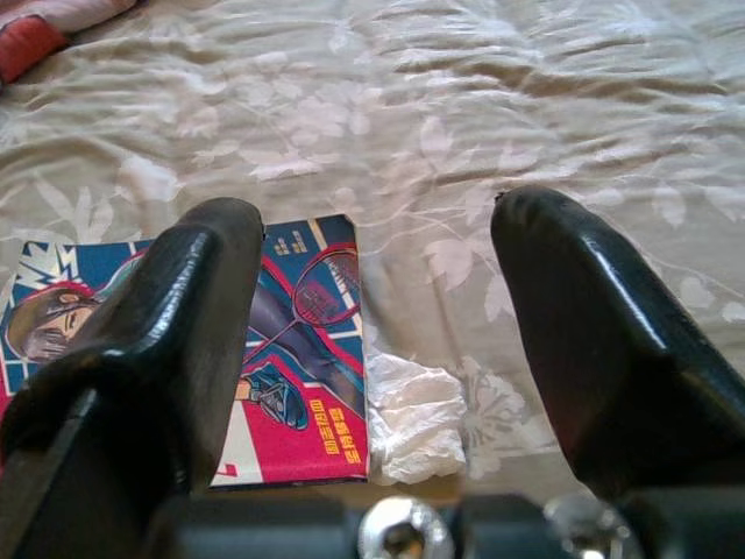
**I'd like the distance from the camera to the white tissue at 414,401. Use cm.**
The white tissue at 414,401 is at a depth of 22.7 centimeters.

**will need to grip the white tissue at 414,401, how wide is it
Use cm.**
A gripper closing on the white tissue at 414,401 needs an opening of about 4.5 centimeters.

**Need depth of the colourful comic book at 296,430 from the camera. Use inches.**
The camera sees the colourful comic book at 296,430 at a depth of 8.6 inches.

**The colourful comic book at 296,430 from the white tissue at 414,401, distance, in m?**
The colourful comic book at 296,430 and the white tissue at 414,401 sit about 0.058 meters from each other.

